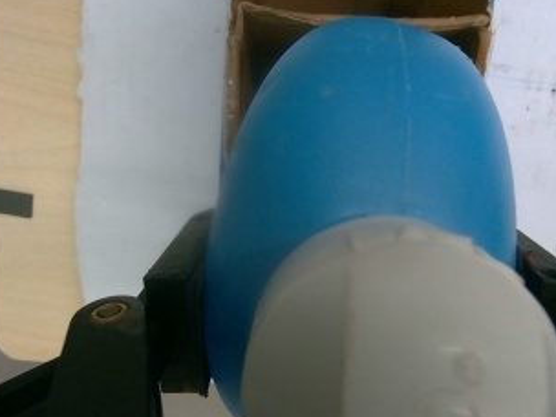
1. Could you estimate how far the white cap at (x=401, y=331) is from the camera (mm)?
52 millimetres.
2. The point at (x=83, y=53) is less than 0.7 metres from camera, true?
Yep.
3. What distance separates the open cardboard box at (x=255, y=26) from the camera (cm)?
15.7 centimetres.
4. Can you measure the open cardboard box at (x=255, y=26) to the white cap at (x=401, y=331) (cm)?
13.9 centimetres.
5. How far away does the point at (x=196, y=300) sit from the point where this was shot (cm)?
8.7 centimetres.
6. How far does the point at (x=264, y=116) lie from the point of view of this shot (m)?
0.088 metres.
